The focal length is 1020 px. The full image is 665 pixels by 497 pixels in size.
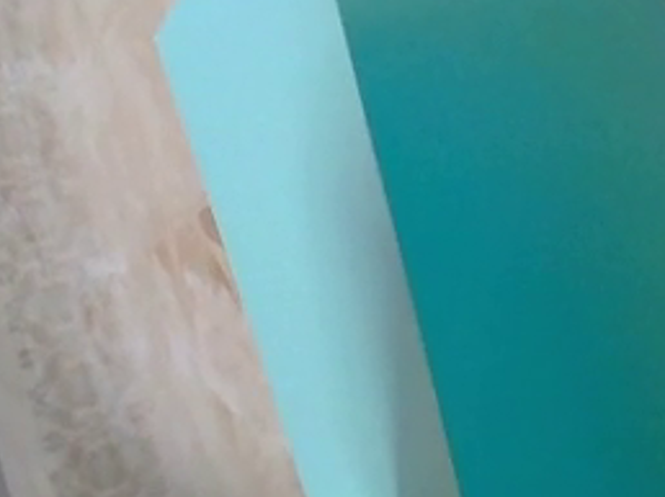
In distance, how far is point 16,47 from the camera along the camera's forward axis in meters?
0.309

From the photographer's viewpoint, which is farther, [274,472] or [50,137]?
[50,137]

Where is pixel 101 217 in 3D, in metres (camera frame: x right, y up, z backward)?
(-0.059, 0.008, -0.275)

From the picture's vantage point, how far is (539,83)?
94mm

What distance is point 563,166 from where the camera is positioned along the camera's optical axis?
0.306 feet

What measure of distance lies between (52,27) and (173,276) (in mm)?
80

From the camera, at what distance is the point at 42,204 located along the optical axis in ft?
1.104

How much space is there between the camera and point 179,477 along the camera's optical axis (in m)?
0.279

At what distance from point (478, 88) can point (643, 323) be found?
29 millimetres

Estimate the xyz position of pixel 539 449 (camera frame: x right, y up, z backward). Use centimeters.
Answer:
(2.0, -1.9, -9.7)

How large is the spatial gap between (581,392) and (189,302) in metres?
0.142

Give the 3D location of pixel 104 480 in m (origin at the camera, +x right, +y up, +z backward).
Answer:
(-0.078, -0.081, -0.373)

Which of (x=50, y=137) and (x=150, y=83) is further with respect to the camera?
(x=50, y=137)

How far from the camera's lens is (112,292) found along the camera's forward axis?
0.938 ft

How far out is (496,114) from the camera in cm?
9.9

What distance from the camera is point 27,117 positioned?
1.054ft

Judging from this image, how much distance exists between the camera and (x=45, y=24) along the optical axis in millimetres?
272

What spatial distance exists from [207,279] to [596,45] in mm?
135

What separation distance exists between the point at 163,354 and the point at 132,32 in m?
0.084

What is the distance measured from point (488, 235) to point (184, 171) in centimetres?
11.5
